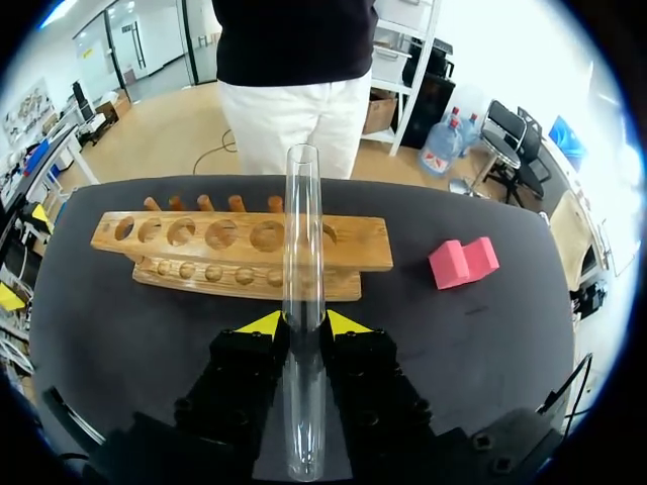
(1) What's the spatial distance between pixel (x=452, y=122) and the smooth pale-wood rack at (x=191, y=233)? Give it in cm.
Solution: 165.5 cm
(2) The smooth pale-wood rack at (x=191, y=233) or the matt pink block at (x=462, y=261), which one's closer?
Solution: the smooth pale-wood rack
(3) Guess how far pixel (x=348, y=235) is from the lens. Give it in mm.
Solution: 127 mm
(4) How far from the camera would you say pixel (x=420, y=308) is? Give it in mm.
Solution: 189 mm
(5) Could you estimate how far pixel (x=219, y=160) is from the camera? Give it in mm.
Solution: 1414 mm
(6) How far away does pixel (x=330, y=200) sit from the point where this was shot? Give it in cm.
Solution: 25.2 cm
